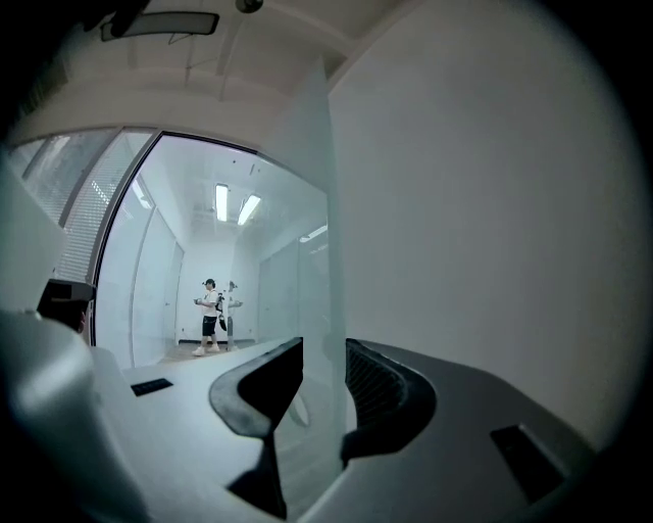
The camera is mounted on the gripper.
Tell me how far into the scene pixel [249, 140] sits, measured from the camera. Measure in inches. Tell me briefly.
Looks like 41.6 inches.
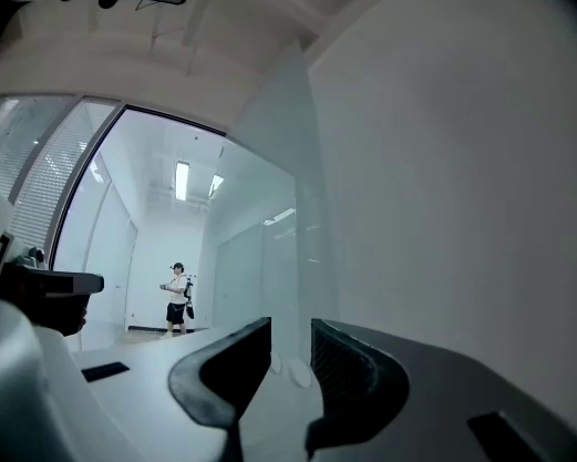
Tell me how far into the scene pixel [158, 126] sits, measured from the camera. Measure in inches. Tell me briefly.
Looks like 88.2 inches.
